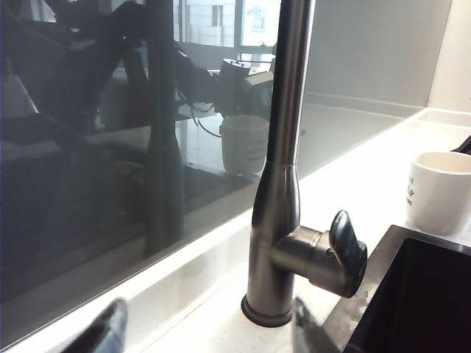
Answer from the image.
Prompt: Is the faucet at (x=321, y=261) at a distance of less than 80 millimeters from the tips of the gripper fingers? Write 1 for yes and 0 for no.
Response: 0

Prompt: Is the mug at (x=438, y=189) at a distance of less than 600 millimeters from the tips of the gripper fingers? Write 1 for yes and 0 for no.
Response: 1

